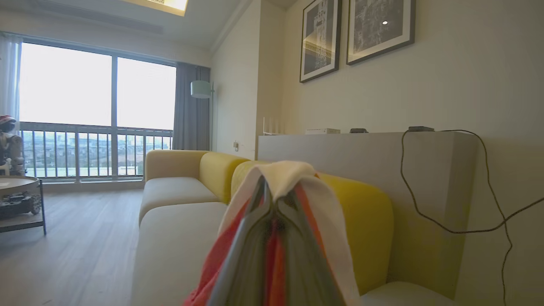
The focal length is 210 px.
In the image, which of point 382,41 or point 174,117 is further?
point 174,117

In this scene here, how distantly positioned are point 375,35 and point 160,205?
71.28 inches

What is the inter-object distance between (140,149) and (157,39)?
5.404ft

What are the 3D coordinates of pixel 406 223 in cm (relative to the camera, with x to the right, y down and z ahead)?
(51.4, 28.9, 77.4)

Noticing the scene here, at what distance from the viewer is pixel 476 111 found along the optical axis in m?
0.806

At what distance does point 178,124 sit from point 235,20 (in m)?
1.713

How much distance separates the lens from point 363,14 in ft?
4.182

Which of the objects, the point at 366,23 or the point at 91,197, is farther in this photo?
the point at 91,197

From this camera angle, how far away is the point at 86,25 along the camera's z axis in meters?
2.558

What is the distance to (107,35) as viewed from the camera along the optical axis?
269.5cm

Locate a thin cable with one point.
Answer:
[417,210]

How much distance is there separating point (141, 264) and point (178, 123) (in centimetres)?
275.9

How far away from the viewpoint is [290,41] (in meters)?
2.026

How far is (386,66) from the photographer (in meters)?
1.162

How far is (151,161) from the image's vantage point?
7.772ft

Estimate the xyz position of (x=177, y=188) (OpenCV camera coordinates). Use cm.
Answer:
(-85.5, 38.1, 190.5)

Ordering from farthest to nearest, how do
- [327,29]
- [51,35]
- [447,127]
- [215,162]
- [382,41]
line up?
[51,35], [215,162], [327,29], [382,41], [447,127]

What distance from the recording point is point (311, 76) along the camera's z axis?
1680 mm
